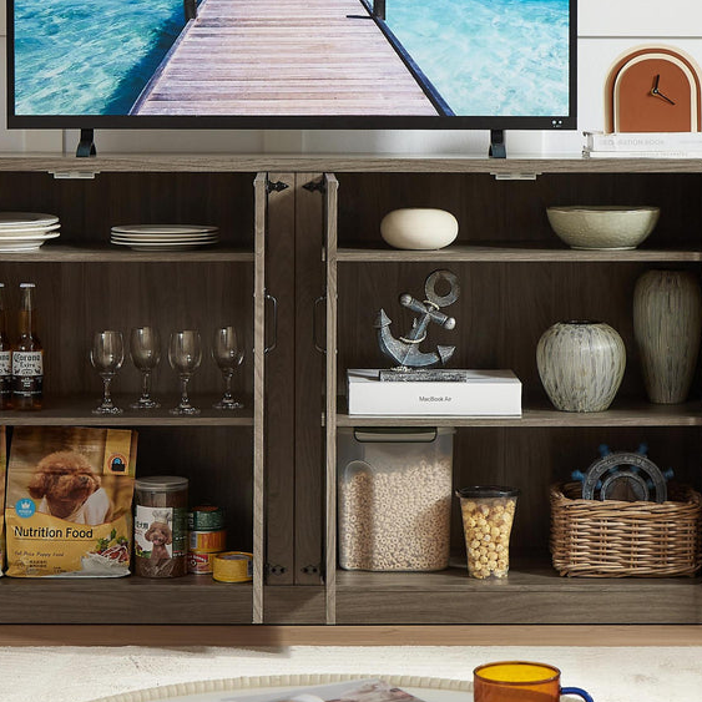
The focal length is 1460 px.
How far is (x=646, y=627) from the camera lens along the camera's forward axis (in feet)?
11.1

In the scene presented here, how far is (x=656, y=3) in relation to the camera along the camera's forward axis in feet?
11.9

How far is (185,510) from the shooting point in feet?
11.2

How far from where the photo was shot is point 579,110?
3.67 m

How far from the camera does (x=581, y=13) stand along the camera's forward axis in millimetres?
3633

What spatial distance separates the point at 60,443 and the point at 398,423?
78 centimetres

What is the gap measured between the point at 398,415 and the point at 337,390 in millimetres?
221

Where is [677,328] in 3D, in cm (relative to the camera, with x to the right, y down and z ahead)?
(75, -5, 338)

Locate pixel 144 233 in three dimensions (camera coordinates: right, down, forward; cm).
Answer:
(-46, -26, 324)

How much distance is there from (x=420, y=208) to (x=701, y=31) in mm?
849

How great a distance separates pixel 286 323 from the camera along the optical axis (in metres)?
3.26

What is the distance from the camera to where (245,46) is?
11.1ft

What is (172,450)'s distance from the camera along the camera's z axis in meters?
3.64

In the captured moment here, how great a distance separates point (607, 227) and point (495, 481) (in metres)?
0.74

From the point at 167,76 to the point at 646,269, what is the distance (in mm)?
1255

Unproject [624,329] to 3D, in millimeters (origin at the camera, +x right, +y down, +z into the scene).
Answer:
(679, -54, 3673)

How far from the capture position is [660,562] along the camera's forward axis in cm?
340

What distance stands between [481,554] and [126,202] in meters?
1.20
